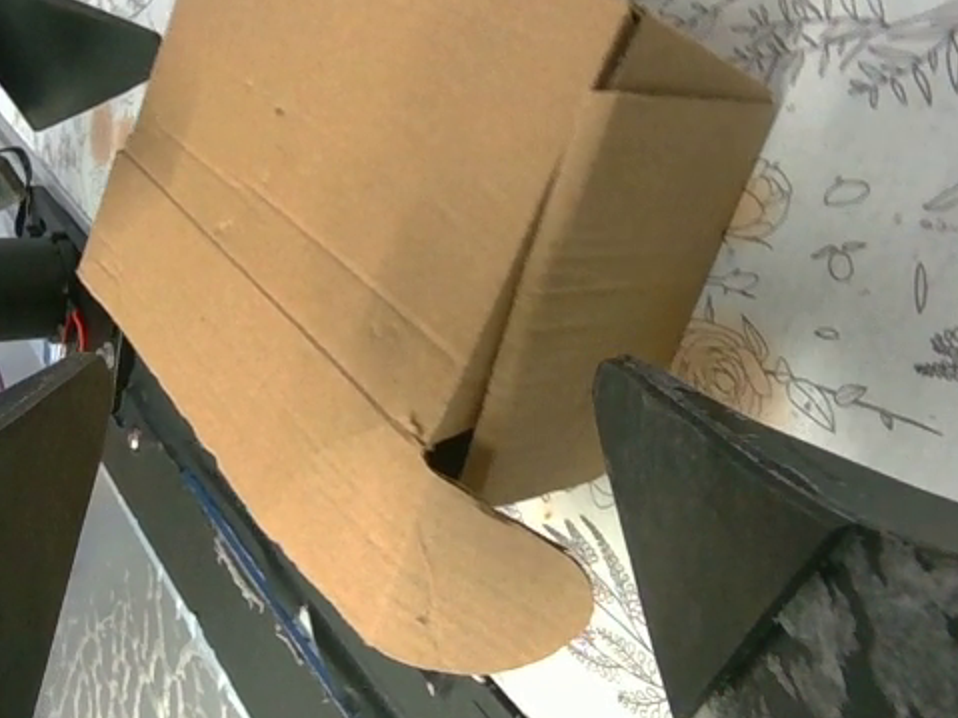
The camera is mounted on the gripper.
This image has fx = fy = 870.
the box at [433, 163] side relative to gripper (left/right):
right
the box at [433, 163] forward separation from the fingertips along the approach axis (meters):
0.049
